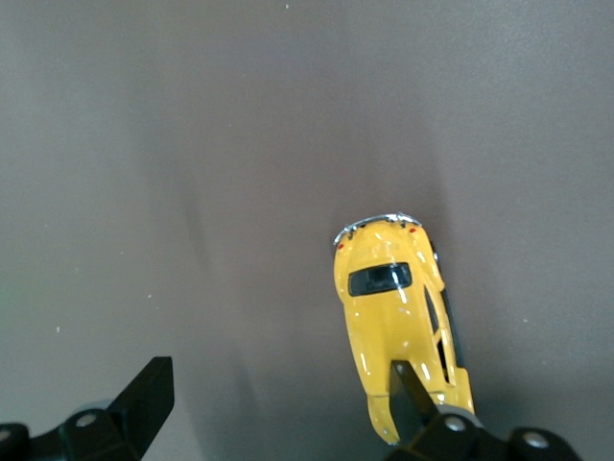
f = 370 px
What's the camera depth reading for the car near (393, 307)?
roughly 151 millimeters

What's the camera depth reading for the spot at pixel (533, 284)?
roughly 159 millimeters

What's the camera depth reading for the spot at pixel (30, 98)?
roughly 238 millimeters

What's the camera depth reading for the spot at pixel (400, 107)?
roughly 165 millimeters

What's the camera depth reading for the spot at pixel (578, 111)?
roughly 143 millimeters

